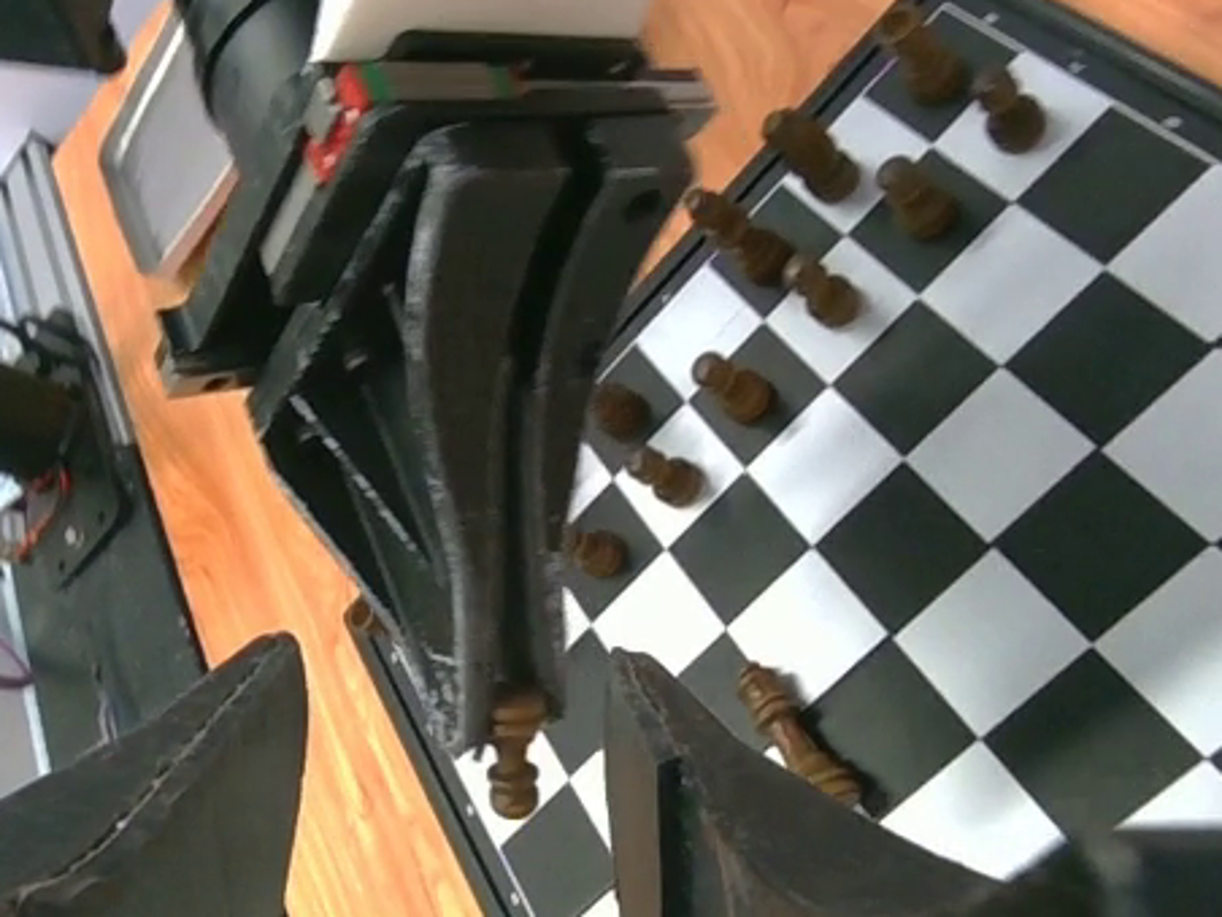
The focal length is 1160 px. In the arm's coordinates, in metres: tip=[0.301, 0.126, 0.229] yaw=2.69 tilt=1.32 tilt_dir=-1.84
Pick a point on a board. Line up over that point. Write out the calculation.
Board: at (1163, 534)
Where the gripper would land: (945, 826)
Error right in the picture ≈ 0.063 m
Error up in the picture ≈ 0.063 m
Picture right, in the arm's axes = (cos(yaw), sin(yaw)) = (cos(2.69), sin(2.69)) = (-0.900, 0.436)
Picture up, in the arm's axes = (-sin(yaw), cos(yaw)) = (-0.436, -0.900)
Move = error right * picture right + error up * picture up = 0.063 * (-0.900, 0.436) + 0.063 * (-0.436, -0.900) = (-0.084, -0.029) m
Target = tip + move = (0.301, 0.126) + (-0.084, -0.029) = (0.217, 0.097) m
Length of the move = sqrt((-0.084)^2 + (-0.029)^2) = 0.089 m
Already lined up (within 0.02 m)? 0.089 >= 0.02, so no
